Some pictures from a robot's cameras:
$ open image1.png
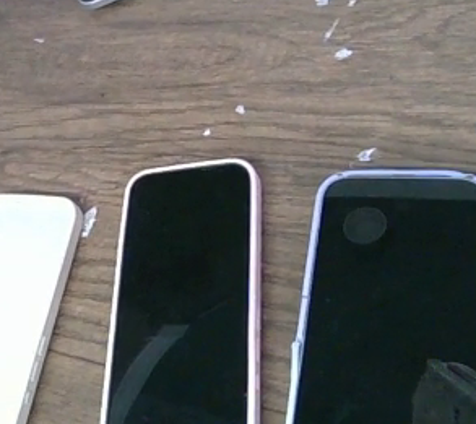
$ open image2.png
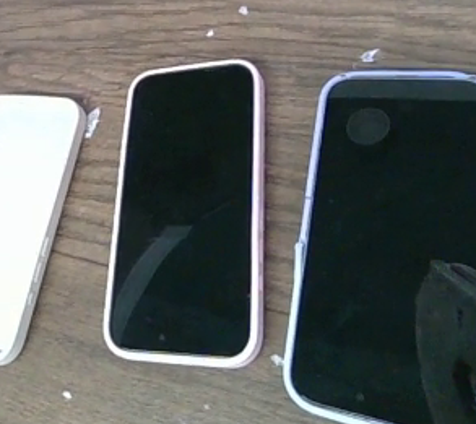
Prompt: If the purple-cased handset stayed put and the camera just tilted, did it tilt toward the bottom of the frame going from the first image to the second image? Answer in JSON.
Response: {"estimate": "yes"}

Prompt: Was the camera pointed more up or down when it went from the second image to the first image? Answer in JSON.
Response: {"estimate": "up"}

